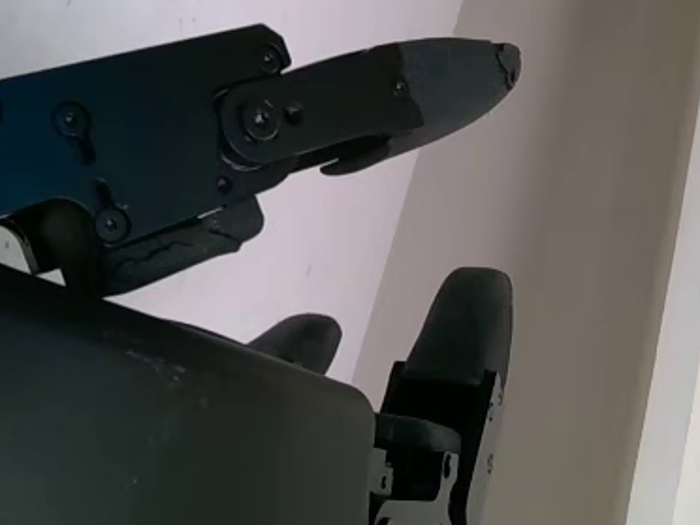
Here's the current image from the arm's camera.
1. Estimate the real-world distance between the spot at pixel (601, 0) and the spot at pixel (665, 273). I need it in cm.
25.7 cm.
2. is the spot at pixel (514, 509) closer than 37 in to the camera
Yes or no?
Yes.
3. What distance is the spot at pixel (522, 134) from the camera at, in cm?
59.8 cm.
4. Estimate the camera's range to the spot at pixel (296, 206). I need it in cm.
44.6 cm.
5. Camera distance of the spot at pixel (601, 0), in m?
0.619 m.
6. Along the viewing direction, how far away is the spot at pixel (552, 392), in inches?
21.4 in.
